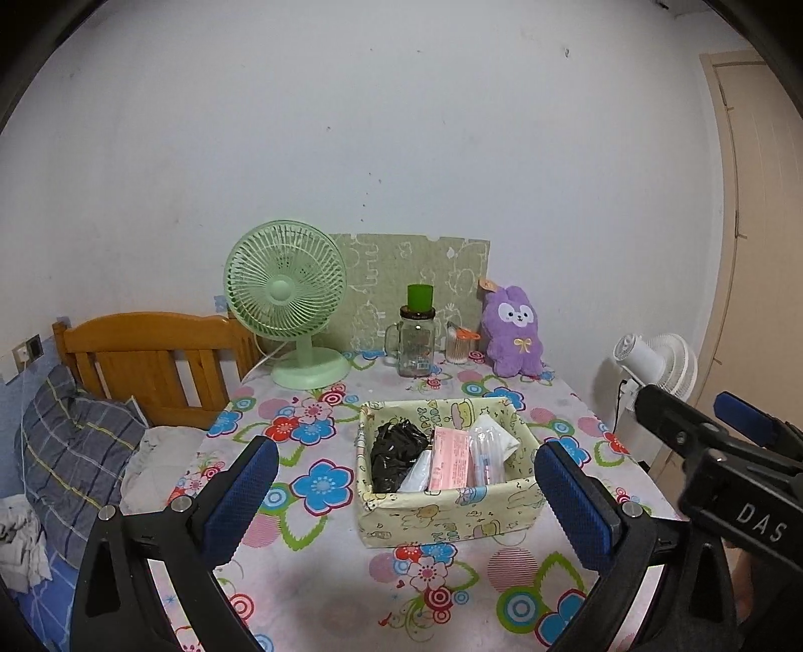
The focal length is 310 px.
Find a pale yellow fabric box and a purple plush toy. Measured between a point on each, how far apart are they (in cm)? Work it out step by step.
Pale yellow fabric box: pixel (441, 519), depth ≈ 26.2 cm
Purple plush toy: pixel (514, 334), depth ≈ 65.0 cm
Offset in the image plane ≈ 28.5 cm
Depth offset = 65.0 − 26.2 = 38.8 cm
Distance = √(offset in the image plane² + depth offset²) = √(28.5² + 38.8²) = 48.1 cm
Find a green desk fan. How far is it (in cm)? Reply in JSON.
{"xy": [286, 309], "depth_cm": 47.8}
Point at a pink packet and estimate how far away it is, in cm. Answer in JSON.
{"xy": [449, 459], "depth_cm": 31.0}
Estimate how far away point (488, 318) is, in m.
0.69
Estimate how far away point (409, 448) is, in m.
0.33
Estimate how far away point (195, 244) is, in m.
0.61
